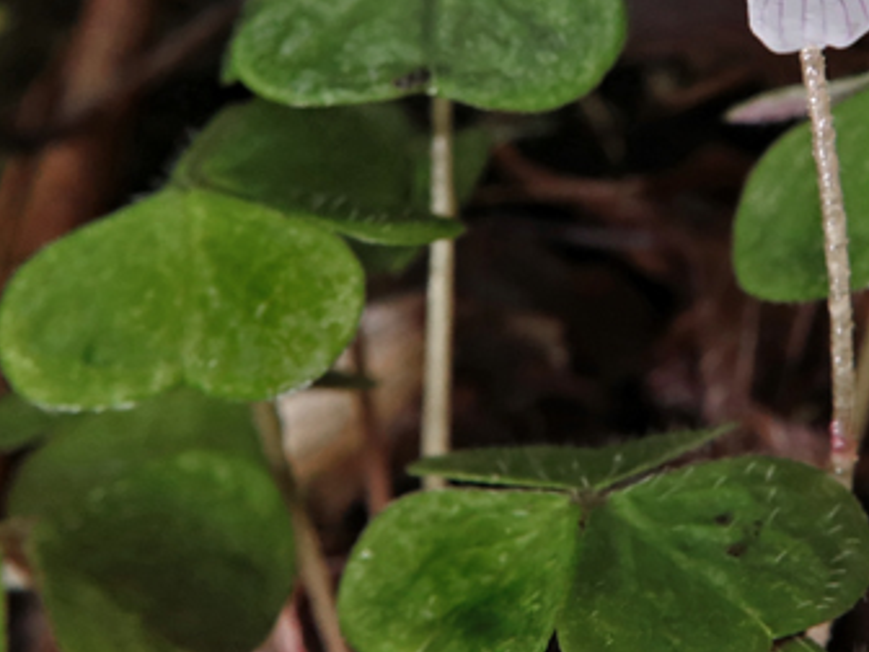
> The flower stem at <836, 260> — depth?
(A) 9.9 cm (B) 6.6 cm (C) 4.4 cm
(A) 9.9 cm
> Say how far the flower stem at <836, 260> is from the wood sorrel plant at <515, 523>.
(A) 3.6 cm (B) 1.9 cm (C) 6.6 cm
(B) 1.9 cm
